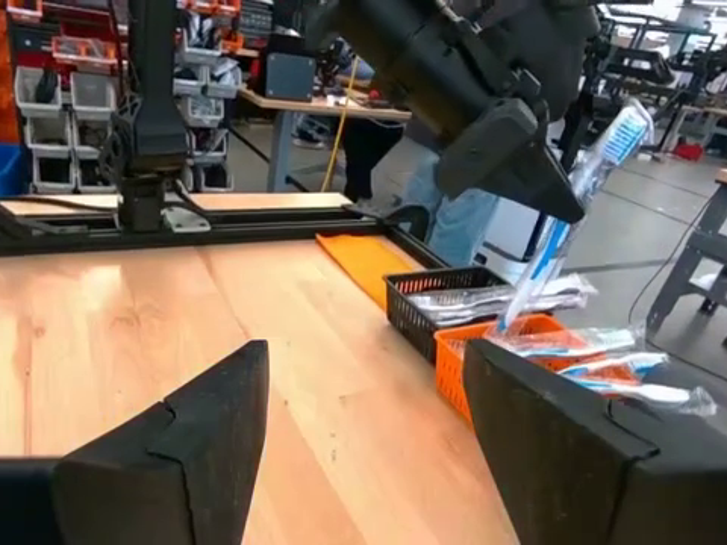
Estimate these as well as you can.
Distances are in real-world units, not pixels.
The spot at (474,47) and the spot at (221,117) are 202.5 centimeters apart.
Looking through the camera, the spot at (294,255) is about 65.9 centimeters away.
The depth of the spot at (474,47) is 28.9 centimeters.
